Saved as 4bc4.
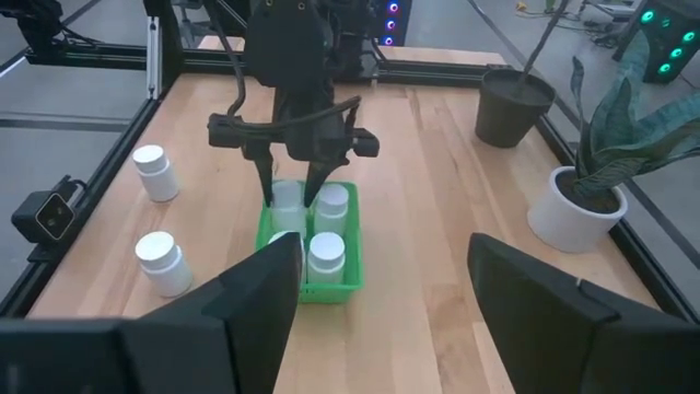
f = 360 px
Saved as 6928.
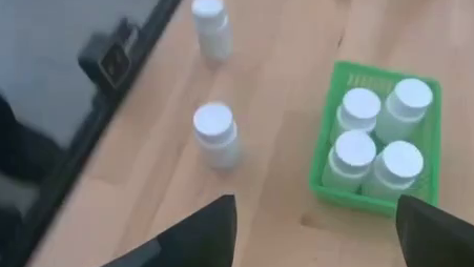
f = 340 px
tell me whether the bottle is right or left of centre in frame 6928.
right

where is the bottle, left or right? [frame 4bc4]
left

